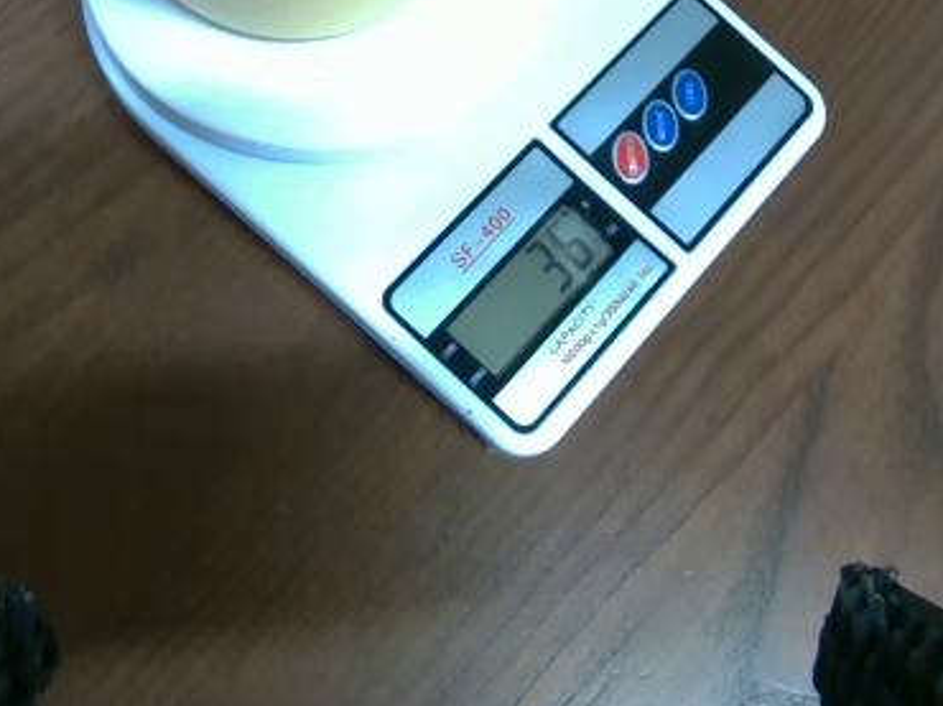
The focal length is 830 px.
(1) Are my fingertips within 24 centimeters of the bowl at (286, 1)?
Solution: yes
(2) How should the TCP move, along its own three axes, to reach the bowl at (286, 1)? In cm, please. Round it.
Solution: 4 centimeters to the left; 6 centimeters up; 15 centimeters forward
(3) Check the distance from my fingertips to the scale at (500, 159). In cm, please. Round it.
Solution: 17 centimeters
